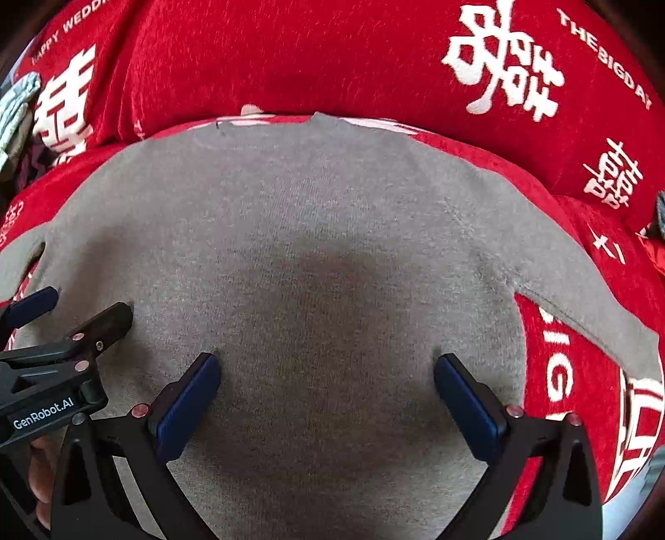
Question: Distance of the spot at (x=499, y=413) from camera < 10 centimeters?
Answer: Yes.

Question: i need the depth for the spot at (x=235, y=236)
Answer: 14.7 centimeters.

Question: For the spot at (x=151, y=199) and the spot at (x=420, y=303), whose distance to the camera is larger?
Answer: The spot at (x=151, y=199).

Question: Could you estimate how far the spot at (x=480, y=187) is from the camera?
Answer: 18.5 centimeters.

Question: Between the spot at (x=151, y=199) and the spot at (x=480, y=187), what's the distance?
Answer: 28.6 centimeters.

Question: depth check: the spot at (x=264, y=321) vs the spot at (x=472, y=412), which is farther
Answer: The spot at (x=264, y=321).

